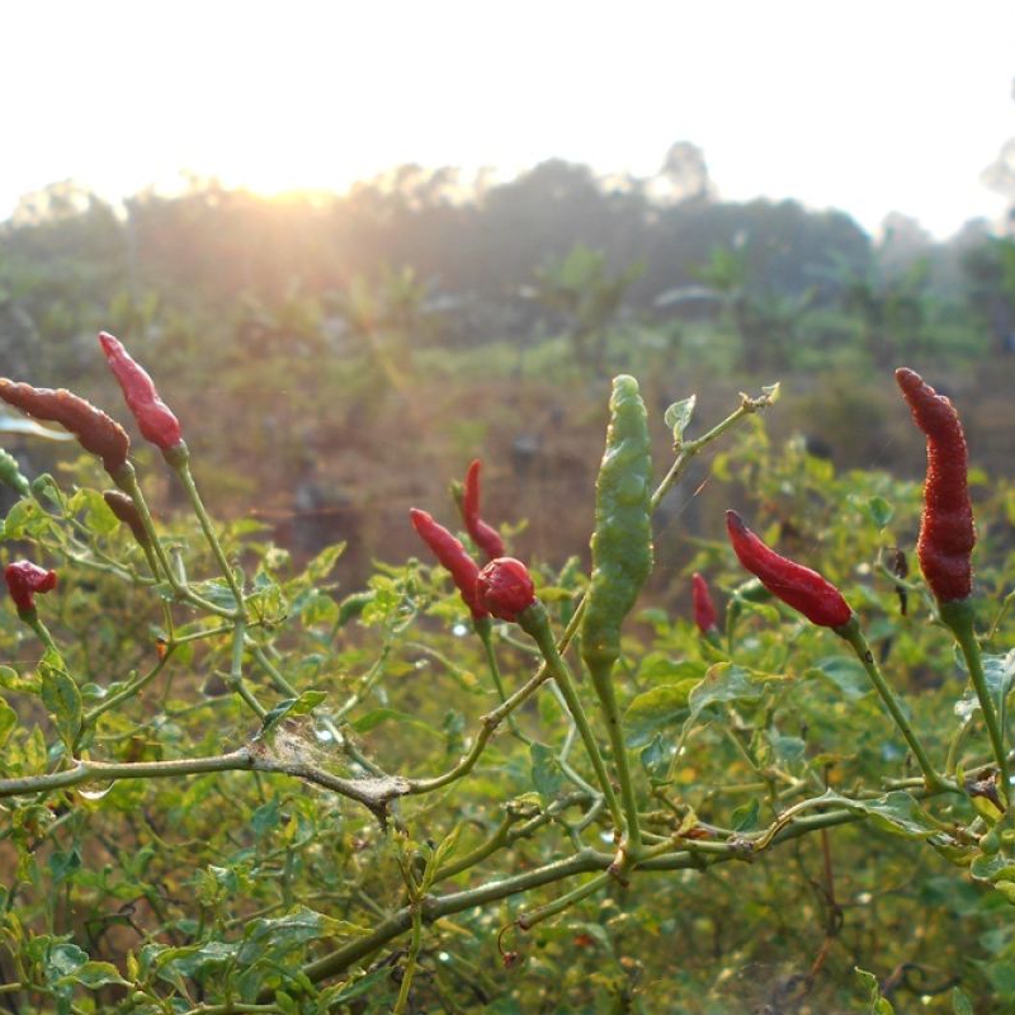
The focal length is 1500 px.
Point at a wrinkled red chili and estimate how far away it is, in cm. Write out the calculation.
Location: (943, 492)
Endpoints: (912, 371), (956, 598)
Apparent size = sqrt((956 - 912)**2 + (598 - 371)**2) = 231 px
Physical size ~ 3.8 cm
Distance = focal length * physical size / apparent size = 1500 * 3.8 / 231 = 24.7 cm
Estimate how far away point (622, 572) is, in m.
0.207
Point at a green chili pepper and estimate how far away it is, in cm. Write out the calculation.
Location: (619, 527)
Endpoints: (604, 676), (635, 378)
Apparent size = sqrt((635 - 604)**2 + (676 - 378)**2) = 300 px
Physical size ~ 4.1 cm
Distance = focal length * physical size / apparent size = 1500 * 4.1 / 300 = 20.5 cm
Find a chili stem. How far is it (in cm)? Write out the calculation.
Location: (575, 709)
Endpoints: (532, 605), (623, 834)
Apparent size = sqrt((623 - 532)**2 + (834 - 605)**2) = 246 px
Physical size ~ 3.6 cm
Distance = focal length * physical size / apparent size = 1500 * 3.6 / 246 = 22.0 cm
